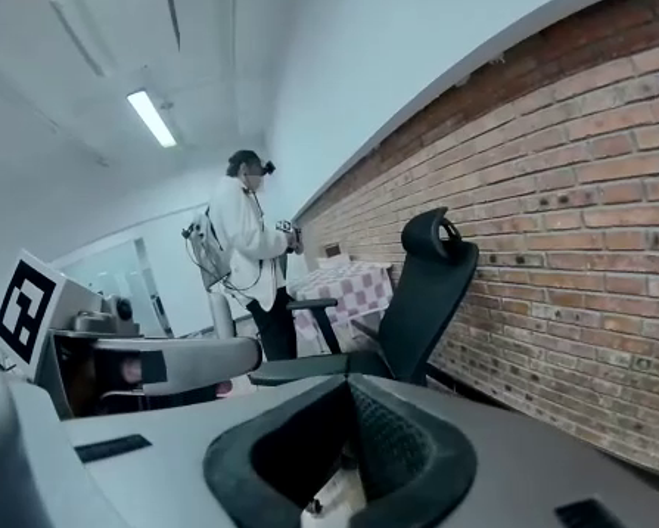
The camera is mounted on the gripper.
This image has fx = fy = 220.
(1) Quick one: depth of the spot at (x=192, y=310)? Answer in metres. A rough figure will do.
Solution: 3.31 metres
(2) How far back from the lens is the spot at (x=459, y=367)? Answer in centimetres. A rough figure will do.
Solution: 99 centimetres
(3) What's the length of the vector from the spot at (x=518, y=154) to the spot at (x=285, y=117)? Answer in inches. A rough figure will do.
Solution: 90 inches
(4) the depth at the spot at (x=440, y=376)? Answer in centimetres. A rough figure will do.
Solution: 114 centimetres
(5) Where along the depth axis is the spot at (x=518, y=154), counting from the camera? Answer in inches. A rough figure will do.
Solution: 20 inches
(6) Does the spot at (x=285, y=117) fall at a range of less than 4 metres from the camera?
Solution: Yes
